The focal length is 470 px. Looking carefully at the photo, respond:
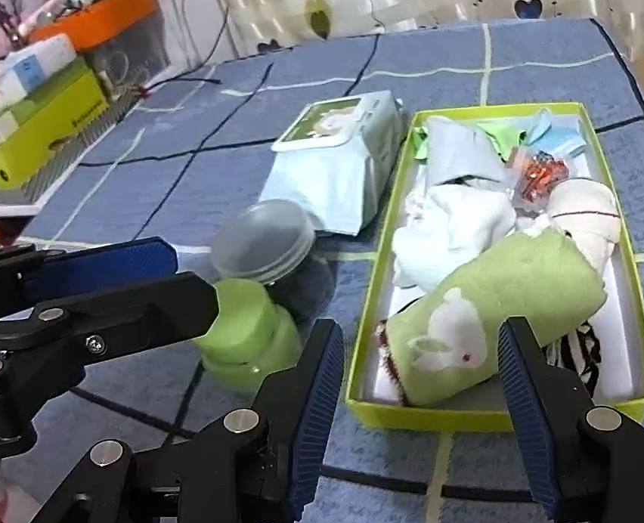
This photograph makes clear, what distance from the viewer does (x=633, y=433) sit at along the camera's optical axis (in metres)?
0.066

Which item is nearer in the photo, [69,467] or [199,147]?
[69,467]

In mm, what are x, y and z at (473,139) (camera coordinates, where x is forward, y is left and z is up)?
(290, -100, 81)

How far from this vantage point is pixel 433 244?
0.870 feet

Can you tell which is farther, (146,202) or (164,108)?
(164,108)

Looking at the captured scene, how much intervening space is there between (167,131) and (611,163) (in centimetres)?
56.6

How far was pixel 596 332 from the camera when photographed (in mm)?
230

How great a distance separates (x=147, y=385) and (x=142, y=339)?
0.226 metres

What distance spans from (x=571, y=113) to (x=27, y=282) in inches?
15.99

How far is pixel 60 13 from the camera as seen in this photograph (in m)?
0.743

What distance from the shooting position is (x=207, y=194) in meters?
0.469

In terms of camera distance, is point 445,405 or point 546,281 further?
point 445,405

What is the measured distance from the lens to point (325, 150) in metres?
0.328

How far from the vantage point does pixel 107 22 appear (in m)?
0.748

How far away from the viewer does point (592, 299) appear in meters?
0.185

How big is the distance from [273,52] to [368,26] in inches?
6.83

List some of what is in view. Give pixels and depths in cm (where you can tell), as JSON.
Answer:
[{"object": "cluttered shelf", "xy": [34, 121], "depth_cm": 68.1}, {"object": "clear round jar", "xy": [268, 242]}, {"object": "white rabbit", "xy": [459, 329], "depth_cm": 21.0}, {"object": "green lidded container", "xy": [249, 336], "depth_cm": 24.6}, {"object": "beige roll", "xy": [586, 211], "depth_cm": 23.5}, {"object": "lime-green shallow box", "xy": [635, 304], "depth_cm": 20.8}]

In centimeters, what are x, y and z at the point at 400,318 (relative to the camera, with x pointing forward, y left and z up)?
(23.8, -4.0, -3.0)
